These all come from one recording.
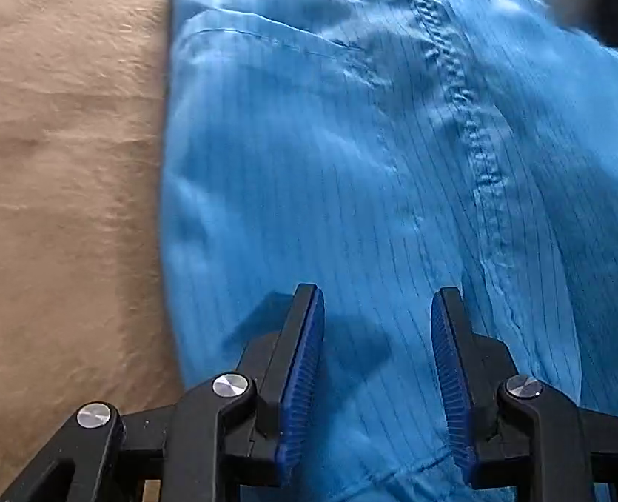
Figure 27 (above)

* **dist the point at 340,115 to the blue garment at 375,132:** 0.6 inches
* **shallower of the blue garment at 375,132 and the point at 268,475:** the point at 268,475
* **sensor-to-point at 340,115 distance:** 6.7 inches
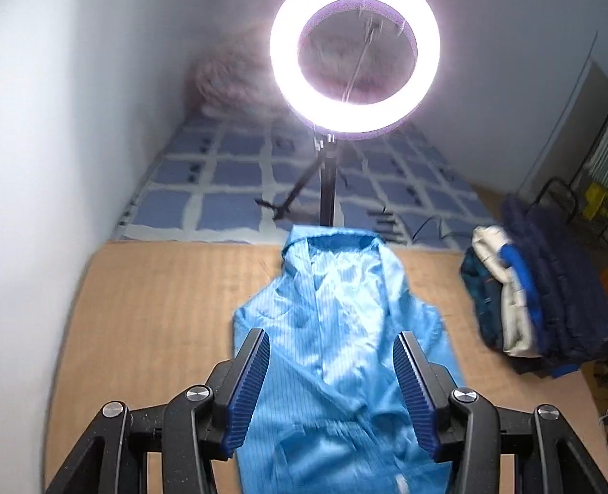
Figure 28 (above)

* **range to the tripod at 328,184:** 20.8 inches
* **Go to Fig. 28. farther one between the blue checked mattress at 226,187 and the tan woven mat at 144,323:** the blue checked mattress
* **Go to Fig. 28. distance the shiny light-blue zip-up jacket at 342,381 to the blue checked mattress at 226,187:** 19.3 inches
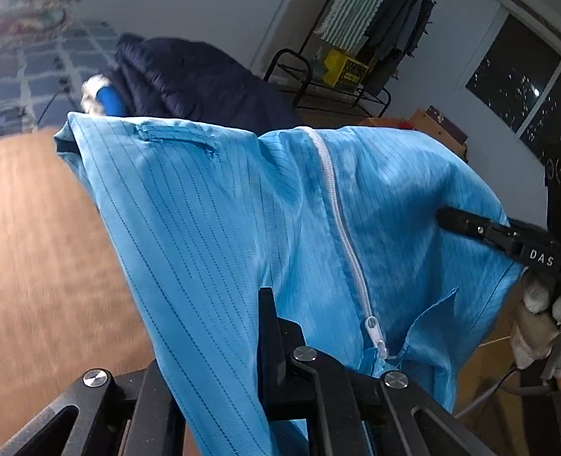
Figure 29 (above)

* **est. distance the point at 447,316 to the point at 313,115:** 84.8 inches
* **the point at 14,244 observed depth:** 10.4 inches
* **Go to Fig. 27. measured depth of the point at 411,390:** 5.3 inches
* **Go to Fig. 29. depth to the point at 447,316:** 8.1 inches
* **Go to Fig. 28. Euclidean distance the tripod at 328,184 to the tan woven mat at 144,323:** 15.1 inches
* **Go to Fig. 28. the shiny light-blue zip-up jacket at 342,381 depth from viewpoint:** 14.4 inches
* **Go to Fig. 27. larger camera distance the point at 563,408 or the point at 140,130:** the point at 140,130
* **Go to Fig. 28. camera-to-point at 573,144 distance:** 64.6 inches
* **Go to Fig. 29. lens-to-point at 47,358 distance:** 8.5 inches
